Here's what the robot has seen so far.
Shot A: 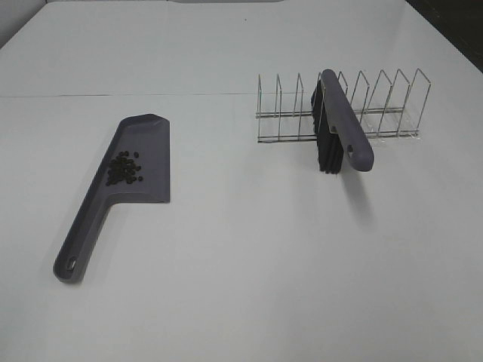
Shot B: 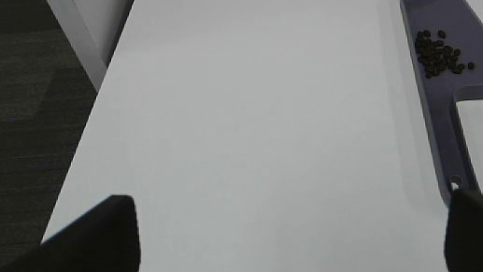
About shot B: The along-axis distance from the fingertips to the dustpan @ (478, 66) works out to 37.6 cm.
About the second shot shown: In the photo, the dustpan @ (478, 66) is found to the right of the gripper.
